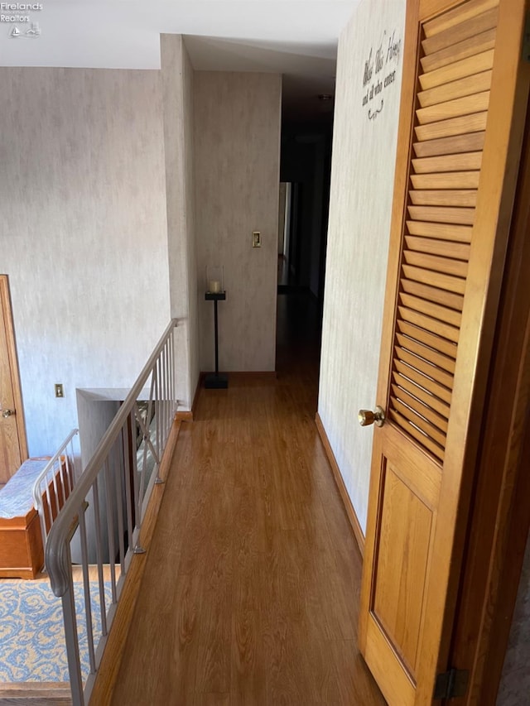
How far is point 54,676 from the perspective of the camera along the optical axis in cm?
277

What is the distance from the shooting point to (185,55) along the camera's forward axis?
3.47m

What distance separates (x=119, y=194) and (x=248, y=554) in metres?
3.34

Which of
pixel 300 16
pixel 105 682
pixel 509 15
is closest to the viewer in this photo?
pixel 509 15

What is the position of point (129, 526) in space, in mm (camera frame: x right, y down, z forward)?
(-587, 753, 2215)

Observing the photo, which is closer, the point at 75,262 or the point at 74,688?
the point at 74,688

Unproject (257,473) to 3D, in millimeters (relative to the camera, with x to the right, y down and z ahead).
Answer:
(-42, 726, 3070)

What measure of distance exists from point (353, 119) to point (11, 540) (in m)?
4.03

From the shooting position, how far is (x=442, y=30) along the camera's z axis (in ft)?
3.96

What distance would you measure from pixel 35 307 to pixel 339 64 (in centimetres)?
326

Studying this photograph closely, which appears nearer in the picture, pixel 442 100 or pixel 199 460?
pixel 442 100

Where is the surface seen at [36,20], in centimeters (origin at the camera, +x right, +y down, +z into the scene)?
(-133, -194, 297)

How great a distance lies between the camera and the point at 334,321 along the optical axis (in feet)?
10.3

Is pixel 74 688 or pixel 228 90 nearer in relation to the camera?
pixel 74 688

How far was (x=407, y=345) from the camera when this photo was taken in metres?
1.44

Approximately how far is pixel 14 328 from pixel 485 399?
4512mm

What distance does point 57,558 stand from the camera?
1195mm

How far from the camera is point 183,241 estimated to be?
3508 millimetres

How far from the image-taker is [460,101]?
116 cm

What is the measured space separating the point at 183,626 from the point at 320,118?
6.03 m

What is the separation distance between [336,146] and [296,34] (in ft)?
2.34

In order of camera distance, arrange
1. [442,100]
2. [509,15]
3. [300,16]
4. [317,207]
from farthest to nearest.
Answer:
[317,207]
[300,16]
[442,100]
[509,15]

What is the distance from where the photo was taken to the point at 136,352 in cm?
480
